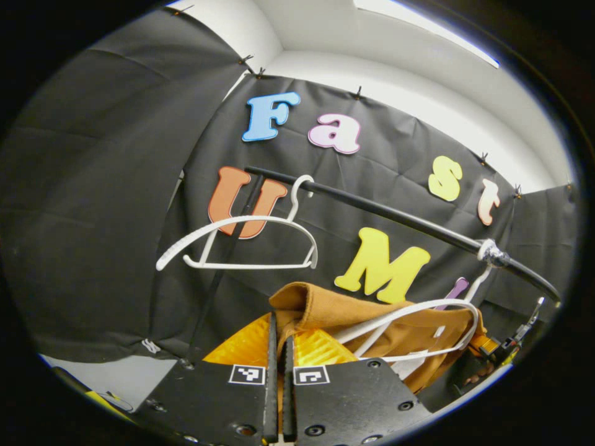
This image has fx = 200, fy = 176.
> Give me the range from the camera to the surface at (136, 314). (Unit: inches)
Maybe 25 in.
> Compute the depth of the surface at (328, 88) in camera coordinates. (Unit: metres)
Roughly 0.76 m.
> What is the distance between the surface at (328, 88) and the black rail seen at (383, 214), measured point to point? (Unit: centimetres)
That's roughly 90 cm.
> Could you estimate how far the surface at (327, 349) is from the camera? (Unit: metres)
Close to 0.08 m.
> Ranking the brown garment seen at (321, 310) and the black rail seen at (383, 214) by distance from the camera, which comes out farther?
The black rail is the more distant one.
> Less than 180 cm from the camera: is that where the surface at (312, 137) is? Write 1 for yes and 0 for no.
1
